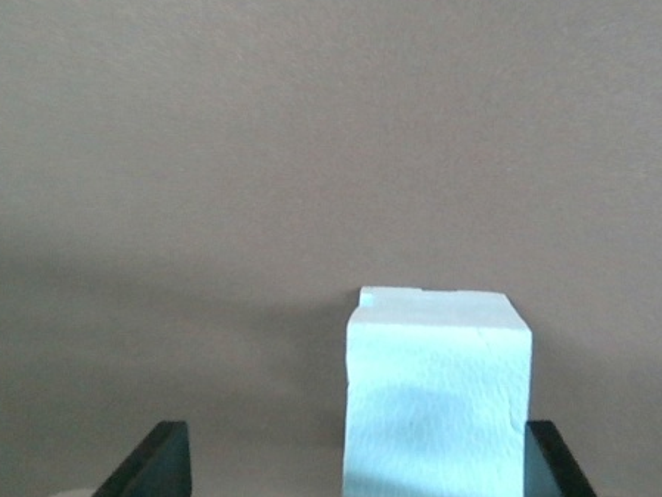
<question>Compute the depth of the spot at (139,111) in camera coordinates.
(1) 24.0 centimeters
(2) 34.8 centimeters</question>
<answer>1</answer>
<question>depth check: the spot at (394,44) beyond the spot at (497,393)?
(1) Yes
(2) No</question>
<answer>1</answer>
<question>I'd like to know the distance between the spot at (394,44) and the spot at (347,84).
(1) 4.4 centimeters
(2) 7.8 centimeters
(3) 1.4 centimeters
(4) 2.5 centimeters</question>
<answer>4</answer>
<question>The spot at (347,84) is how far from the camera?
(1) 14.8 centimeters
(2) 23.0 centimeters</question>
<answer>2</answer>
